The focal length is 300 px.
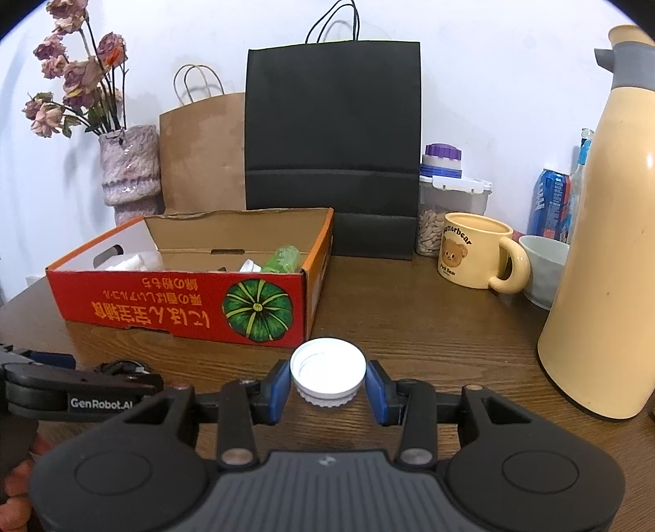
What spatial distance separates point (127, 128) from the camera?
0.403 m

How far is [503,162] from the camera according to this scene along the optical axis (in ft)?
1.457

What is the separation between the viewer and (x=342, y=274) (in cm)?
39.1

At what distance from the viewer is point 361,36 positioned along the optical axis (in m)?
0.378

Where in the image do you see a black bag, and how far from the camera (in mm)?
[333, 143], 381 mm

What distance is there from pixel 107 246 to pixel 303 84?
365 mm

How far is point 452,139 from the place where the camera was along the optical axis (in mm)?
445

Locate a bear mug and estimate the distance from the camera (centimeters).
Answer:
[474,256], 33.6 centimeters

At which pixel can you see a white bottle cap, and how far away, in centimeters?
(328, 370), 14.3 centimeters

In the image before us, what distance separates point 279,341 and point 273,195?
0.260 meters

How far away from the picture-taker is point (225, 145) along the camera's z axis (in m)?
0.447

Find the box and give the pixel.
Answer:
[184,302]

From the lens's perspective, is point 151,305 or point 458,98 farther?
point 458,98

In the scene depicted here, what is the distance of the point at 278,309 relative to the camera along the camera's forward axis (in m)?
0.233

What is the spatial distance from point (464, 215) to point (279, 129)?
28.9cm

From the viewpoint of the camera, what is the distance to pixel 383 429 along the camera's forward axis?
18.1cm

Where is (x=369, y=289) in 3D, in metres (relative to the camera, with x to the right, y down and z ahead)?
(0.048, -0.007, 0.352)

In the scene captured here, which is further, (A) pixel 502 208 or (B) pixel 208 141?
(A) pixel 502 208

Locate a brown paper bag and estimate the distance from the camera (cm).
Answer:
(202, 156), 45.7 cm

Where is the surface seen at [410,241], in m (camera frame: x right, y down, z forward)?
(0.118, -0.078, 0.422)

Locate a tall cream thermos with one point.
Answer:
[606, 245]

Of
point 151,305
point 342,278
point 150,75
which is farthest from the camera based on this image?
point 150,75

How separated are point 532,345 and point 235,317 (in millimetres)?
280
